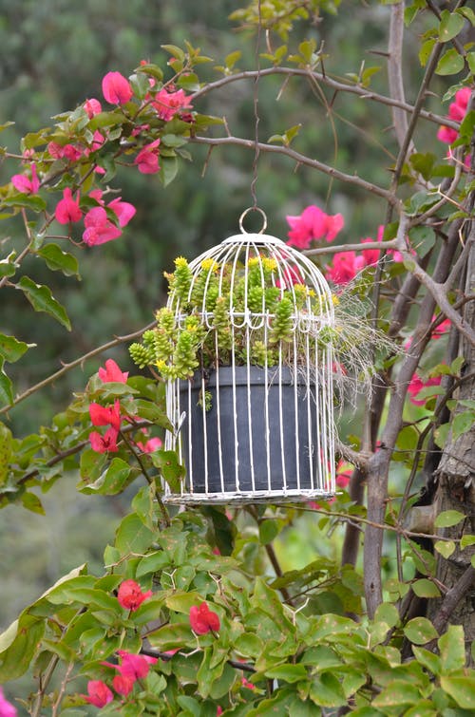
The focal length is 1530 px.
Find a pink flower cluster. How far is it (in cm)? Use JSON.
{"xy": [70, 152], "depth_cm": 190.2}
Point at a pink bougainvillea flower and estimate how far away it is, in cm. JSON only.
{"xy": [313, 227], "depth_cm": 207.9}
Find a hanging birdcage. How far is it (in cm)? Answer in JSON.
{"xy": [249, 374], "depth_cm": 167.7}
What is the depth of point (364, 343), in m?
1.777
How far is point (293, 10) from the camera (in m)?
2.299
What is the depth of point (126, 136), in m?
1.907
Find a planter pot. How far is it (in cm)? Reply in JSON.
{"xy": [252, 436], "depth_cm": 166.9}
